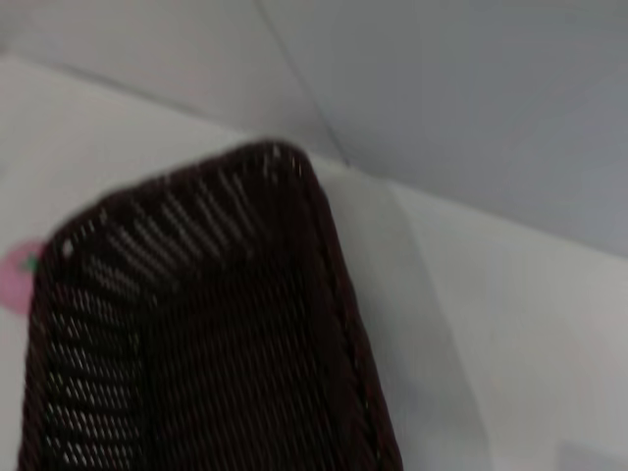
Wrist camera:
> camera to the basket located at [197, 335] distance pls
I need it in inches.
18.3 inches
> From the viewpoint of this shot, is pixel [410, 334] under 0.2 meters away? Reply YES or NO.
NO
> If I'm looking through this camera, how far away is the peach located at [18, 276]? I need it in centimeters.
51.8 centimeters
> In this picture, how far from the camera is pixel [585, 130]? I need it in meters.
0.297 meters
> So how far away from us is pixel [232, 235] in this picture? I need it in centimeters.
47.3 centimeters
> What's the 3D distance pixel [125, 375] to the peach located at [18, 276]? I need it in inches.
5.9 inches
